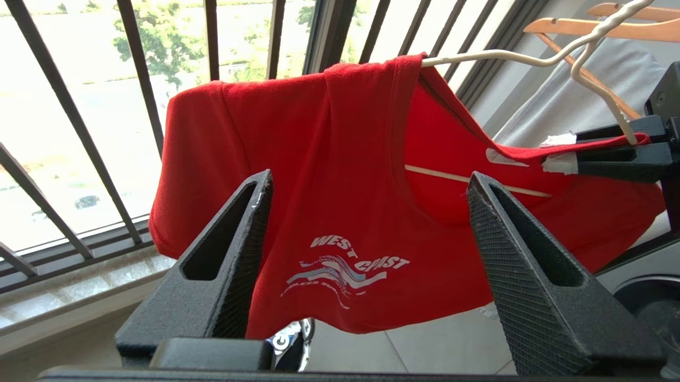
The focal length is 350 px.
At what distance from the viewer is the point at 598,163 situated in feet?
0.763

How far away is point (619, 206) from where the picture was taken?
0.273 metres

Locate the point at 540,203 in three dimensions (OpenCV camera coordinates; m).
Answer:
(0.154, 0.005, 0.262)

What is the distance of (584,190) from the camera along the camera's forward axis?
0.261 m

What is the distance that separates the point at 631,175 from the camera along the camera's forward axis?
9.04 inches

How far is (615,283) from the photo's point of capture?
1215mm

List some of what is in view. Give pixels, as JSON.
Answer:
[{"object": "garment", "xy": [340, 175]}, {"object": "wooden hanger", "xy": [646, 31]}]

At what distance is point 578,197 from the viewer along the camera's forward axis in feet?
0.864

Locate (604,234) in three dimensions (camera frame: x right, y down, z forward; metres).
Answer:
(0.226, 0.032, 0.290)

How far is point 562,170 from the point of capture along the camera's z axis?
0.792 feet

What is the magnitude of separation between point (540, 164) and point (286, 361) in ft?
2.966

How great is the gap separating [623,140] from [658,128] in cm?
2.4

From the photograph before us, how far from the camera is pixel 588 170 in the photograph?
0.238 m
